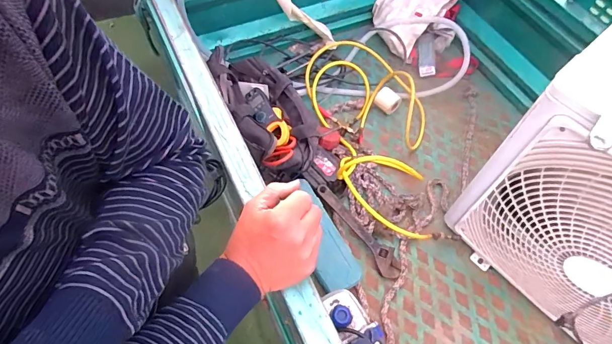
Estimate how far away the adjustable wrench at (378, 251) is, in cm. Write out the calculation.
Edge pixels: (324, 184), (398, 278)
Physical span across the line of sight ≈ 29.8 cm
Span in the image = sqrt((398 - 324)^2 + (278 - 184)^2) = 120 px
Focal length ≈ 390 px
Distance = focal length * physical span / span in the image = 390 * 29.8 / 120 = 96.8 cm
